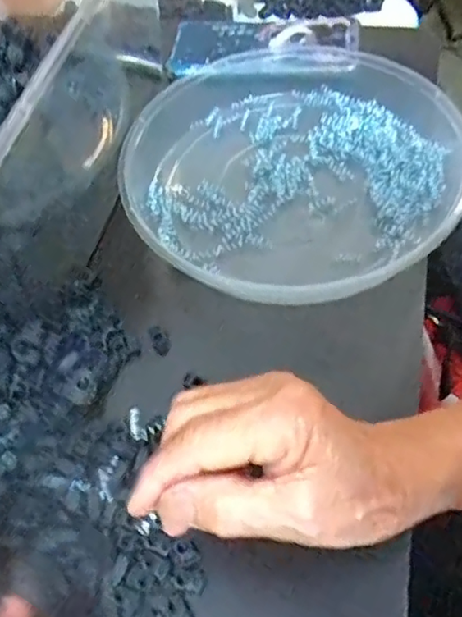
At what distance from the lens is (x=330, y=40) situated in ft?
1.662

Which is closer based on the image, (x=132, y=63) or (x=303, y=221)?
(x=303, y=221)

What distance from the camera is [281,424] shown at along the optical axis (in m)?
0.233

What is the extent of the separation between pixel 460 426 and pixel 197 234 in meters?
0.210

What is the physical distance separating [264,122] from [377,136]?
88mm

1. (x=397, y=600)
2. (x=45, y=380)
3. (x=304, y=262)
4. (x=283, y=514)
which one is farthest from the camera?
(x=304, y=262)

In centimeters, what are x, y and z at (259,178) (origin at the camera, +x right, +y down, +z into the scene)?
(2.1, -9.5, 42.7)

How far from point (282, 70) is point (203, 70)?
2.65 inches

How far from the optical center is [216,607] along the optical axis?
28.1cm

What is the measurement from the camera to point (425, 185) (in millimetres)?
403

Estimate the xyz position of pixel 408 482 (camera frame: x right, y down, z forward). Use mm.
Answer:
(74, 73, 249)

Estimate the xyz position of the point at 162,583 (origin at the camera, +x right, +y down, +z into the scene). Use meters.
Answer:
(-0.033, 0.132, 0.286)

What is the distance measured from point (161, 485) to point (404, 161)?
0.292 metres

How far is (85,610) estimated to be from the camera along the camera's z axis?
0.283 m

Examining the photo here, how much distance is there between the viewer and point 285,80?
0.495m

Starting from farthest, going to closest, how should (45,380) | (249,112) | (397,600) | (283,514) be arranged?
(249,112) > (45,380) > (397,600) > (283,514)

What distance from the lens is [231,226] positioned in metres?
0.404

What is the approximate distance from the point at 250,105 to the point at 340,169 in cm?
10.6

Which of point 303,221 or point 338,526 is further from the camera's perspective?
point 303,221

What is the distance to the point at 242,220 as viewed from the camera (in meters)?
0.406

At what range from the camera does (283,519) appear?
22.7cm

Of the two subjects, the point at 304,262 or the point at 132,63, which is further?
the point at 132,63

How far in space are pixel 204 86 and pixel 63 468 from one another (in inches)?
13.39
